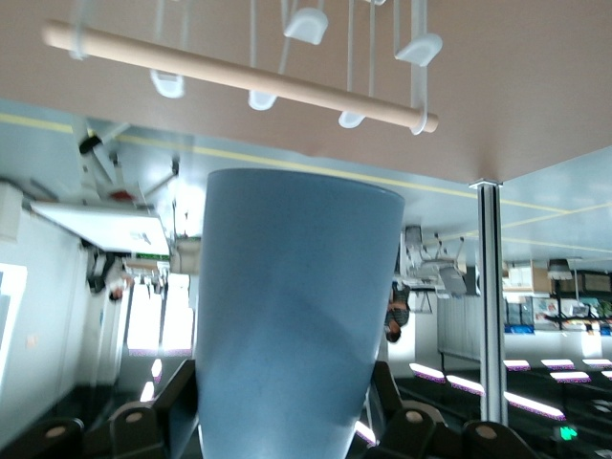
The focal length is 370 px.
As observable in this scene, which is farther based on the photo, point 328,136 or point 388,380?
point 328,136

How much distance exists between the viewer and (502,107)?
0.563 metres

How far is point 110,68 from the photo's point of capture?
0.504 meters

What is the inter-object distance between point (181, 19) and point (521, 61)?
40.9 cm

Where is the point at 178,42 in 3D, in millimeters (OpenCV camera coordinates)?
(-159, -232, 446)

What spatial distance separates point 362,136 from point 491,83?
239 millimetres

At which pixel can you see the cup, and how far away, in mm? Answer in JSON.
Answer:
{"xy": [292, 316], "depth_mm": 124}

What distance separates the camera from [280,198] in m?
0.120

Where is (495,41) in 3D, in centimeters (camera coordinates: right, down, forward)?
(21.5, -22.1, 42.3)

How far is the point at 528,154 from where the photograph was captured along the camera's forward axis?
28.89 inches

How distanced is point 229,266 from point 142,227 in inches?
78.99

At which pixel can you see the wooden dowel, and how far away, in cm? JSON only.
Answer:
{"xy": [240, 76], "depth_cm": 22.6}

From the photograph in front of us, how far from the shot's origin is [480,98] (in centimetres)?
53.9

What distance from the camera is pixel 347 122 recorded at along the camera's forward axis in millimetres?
305

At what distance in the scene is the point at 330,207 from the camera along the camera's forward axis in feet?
0.398

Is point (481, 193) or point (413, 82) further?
point (481, 193)

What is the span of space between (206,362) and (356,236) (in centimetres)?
7.5

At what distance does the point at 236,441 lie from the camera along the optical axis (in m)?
0.134

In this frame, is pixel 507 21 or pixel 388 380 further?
pixel 507 21
